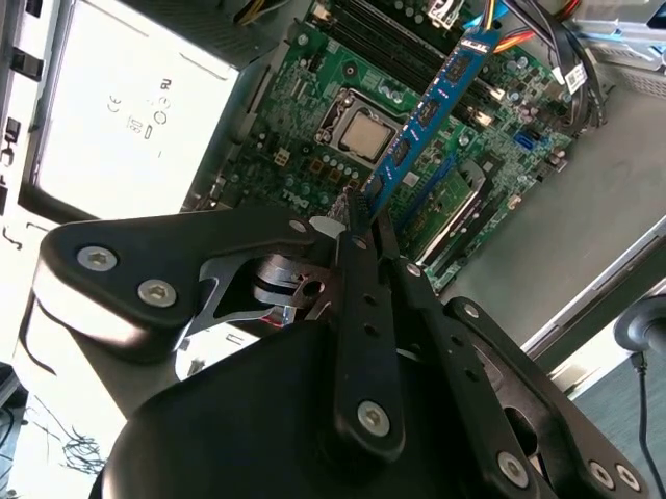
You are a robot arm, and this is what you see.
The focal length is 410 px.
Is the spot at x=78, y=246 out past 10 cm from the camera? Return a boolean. false
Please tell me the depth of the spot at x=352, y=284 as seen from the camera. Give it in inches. In camera coordinates, the spot at x=352, y=284 has a depth of 3.9 in.
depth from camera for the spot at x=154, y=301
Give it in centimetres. The spot at x=154, y=301 sits 7.3 cm from the camera.
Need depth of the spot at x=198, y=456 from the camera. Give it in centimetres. The camera sees the spot at x=198, y=456 at a depth of 5.6 cm.
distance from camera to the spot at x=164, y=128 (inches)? The distance between the lens and the spot at x=164, y=128 is 8.3 in.
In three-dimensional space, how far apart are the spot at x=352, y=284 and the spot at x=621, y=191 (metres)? The distance separating the spot at x=352, y=284 and the spot at x=621, y=191 is roughly 0.275 m.
